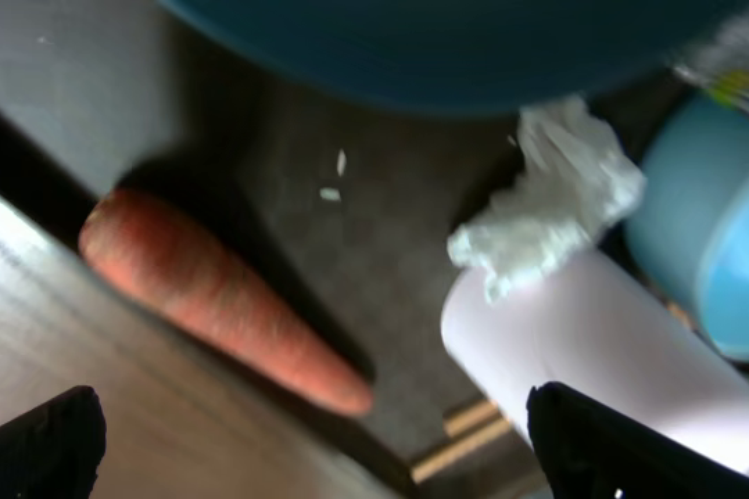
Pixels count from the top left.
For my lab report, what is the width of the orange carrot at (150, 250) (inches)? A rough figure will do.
1
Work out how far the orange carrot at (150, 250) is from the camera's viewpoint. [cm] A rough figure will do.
12
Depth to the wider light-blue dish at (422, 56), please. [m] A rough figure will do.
0.10
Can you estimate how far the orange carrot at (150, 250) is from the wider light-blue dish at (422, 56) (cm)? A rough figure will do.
8
